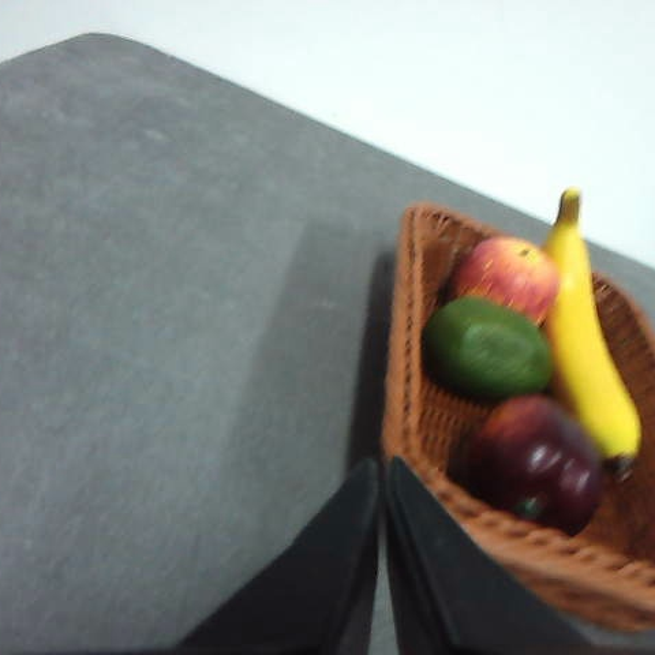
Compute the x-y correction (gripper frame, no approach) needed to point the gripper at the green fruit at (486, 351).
Right 0.057 m, down 0.063 m
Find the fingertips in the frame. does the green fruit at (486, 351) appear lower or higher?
Higher
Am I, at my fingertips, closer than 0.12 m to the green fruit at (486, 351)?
No
